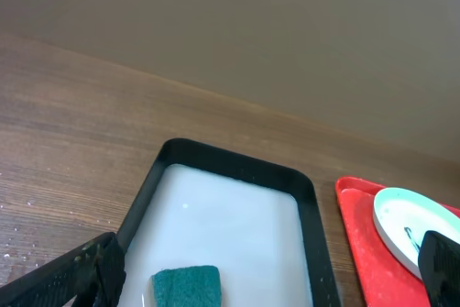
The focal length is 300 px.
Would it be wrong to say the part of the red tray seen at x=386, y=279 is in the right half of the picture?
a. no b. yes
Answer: a
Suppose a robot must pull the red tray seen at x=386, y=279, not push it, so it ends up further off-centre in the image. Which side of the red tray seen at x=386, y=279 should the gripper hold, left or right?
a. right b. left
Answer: a
